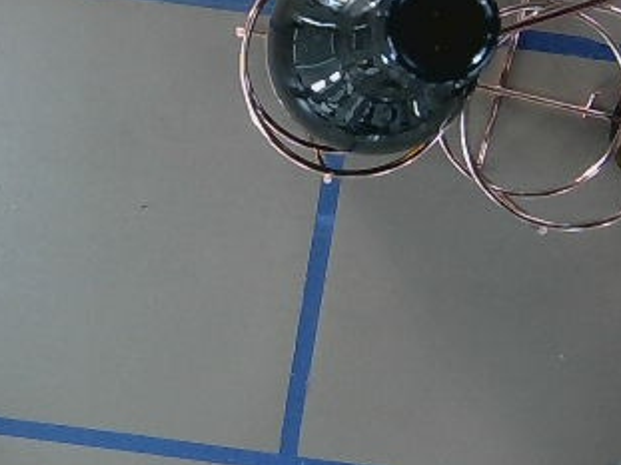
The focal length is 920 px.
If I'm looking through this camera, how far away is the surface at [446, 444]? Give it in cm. 50.9
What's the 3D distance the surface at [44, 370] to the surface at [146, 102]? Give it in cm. 15.3
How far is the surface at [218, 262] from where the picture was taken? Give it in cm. 47.8
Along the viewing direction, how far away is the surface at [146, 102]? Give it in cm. 45.6
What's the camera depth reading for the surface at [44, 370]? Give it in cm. 48.9
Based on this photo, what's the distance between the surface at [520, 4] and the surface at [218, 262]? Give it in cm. 19.6
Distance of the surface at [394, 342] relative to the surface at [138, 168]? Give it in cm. 16.1
